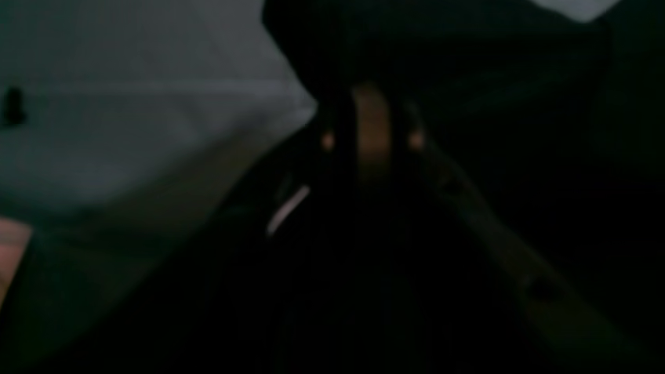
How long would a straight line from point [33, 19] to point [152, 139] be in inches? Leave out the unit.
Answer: 3.4
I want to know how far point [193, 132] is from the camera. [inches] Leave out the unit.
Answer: 9.4
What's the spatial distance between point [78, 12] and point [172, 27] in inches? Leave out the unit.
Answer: 1.9
